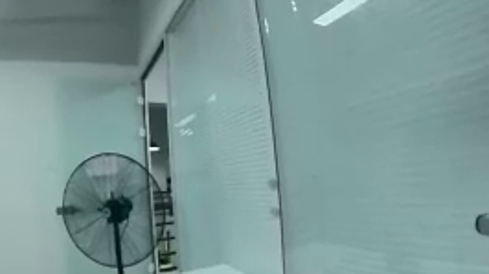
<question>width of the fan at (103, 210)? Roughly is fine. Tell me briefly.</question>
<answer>Side to side, the width of the fan at (103, 210) is about 75 cm.</answer>
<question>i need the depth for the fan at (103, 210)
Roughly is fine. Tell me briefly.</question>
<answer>From the lens, the fan at (103, 210) is about 172 cm away.</answer>
